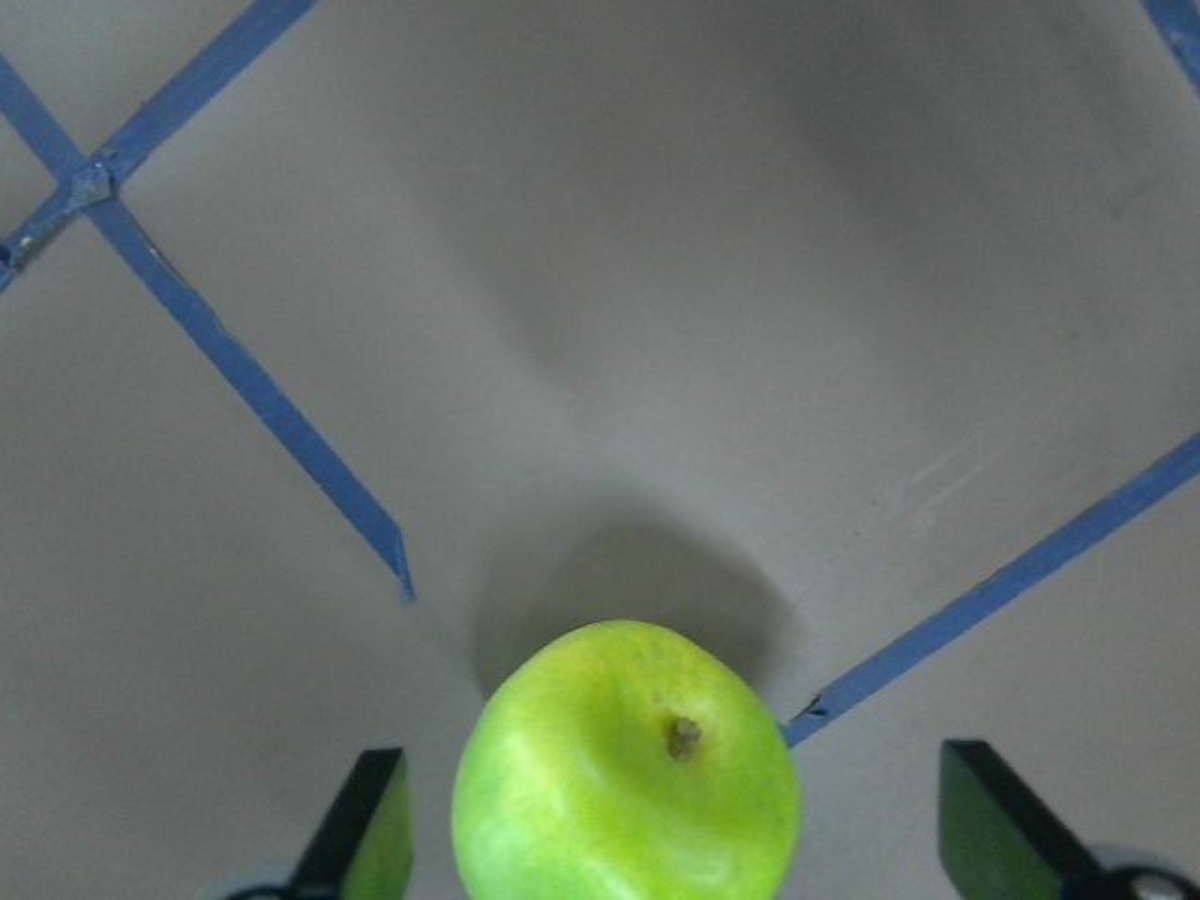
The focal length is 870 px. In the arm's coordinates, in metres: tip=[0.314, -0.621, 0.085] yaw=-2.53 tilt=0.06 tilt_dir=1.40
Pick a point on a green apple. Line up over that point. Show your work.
Green apple: pixel (627, 773)
Going straight down, the gripper lands at: (661, 651)
Offset right in the image ≈ -0.009 m
Offset up in the image ≈ -0.019 m
Image right, in the arm's axes = (cos(yaw), sin(yaw)) = (cos(-2.53), sin(-2.53)) = (-0.819, -0.574)
Image up, in the arm's axes = (-sin(yaw), cos(yaw)) = (0.574, -0.819)
Move = offset right * image right + offset up * image up = -0.009 * (-0.819, -0.574) + (-0.019) * (0.574, -0.819) = (-0.004, 0.021) m
Goal = tip + move = (0.314, -0.621) + (-0.004, 0.021) = (0.310, -0.600) m
Length of the move = sqrt((-0.004)^2 + 0.021^2) = 0.021 m
Lined up to begin with (within 0.02 m)? 0.021 >= 0.02, so no
